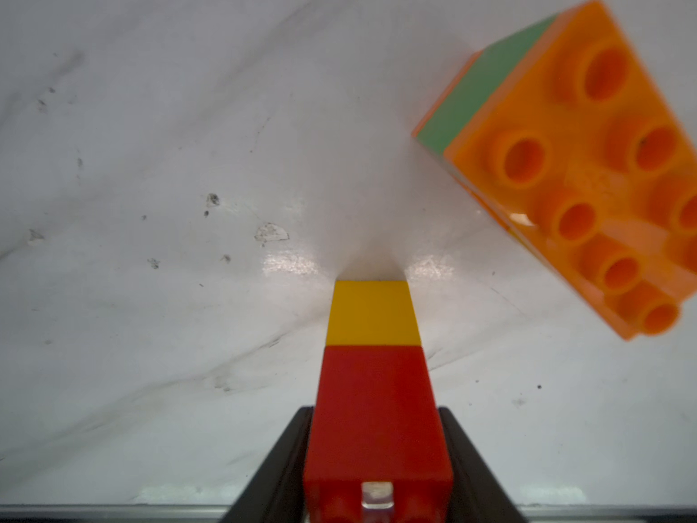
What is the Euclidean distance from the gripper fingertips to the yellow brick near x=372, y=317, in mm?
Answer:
33mm.
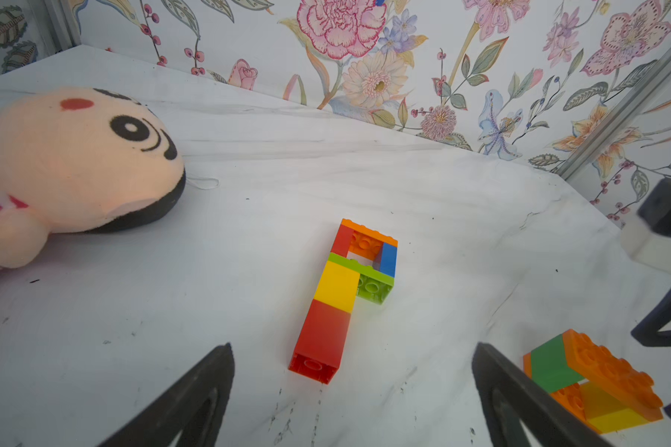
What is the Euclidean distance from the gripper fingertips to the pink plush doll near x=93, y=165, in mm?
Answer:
198mm.
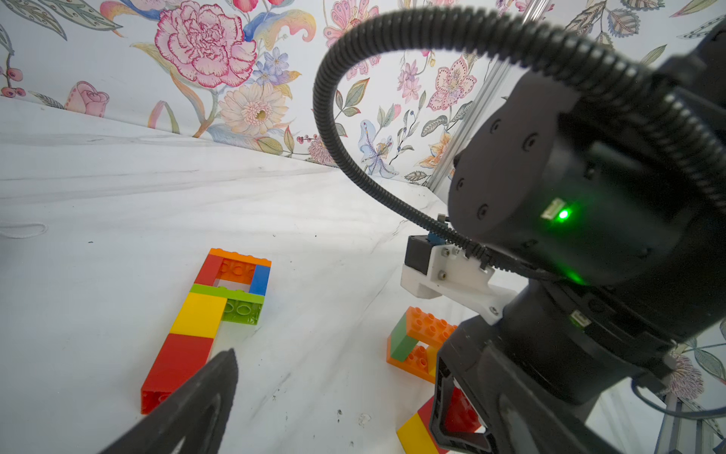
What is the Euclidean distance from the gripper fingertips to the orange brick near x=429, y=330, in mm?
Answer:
191mm.
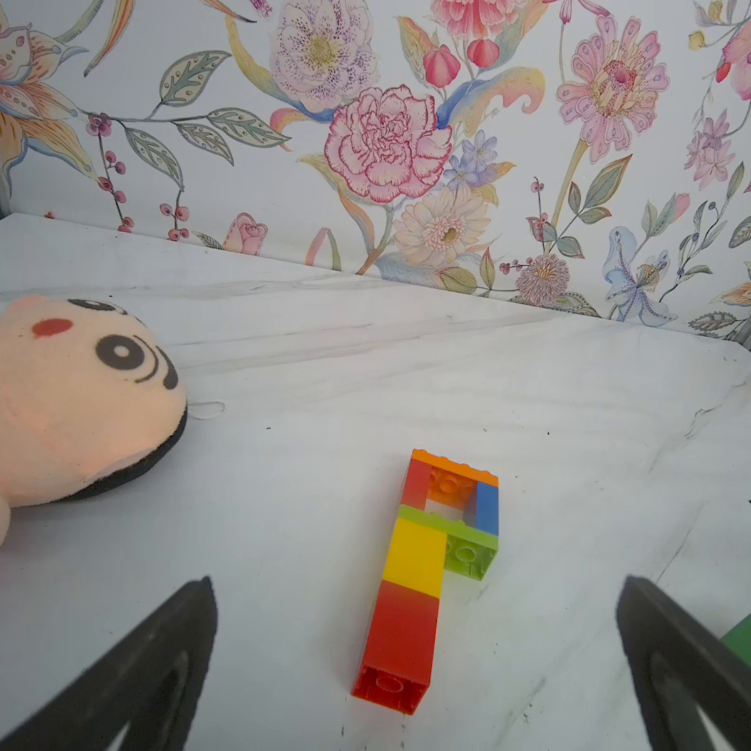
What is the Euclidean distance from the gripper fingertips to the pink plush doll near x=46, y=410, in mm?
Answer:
199mm.
